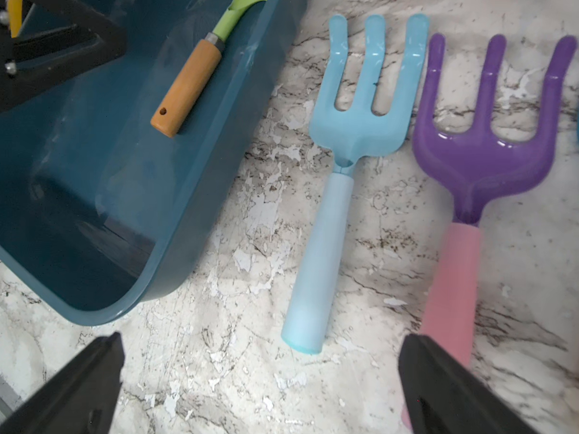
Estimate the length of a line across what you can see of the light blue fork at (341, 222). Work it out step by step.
Real size ≈ 19.9 cm
Edges: (317, 353), (381, 16)
Size in the image = √((381 - 317)² + (353 - 16)²) = 343 px
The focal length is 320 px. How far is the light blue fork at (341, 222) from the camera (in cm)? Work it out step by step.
Depth = focal length × real size / size in the image = 320 × 19.9 / 343 = 18.6 cm
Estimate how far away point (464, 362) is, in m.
0.159
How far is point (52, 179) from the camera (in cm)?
32.3
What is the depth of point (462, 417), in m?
0.069
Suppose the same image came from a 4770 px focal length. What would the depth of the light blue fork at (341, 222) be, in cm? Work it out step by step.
Depth = focal length × real size / size in the image = 4770 × 19.9 / 343 = 276.7 cm
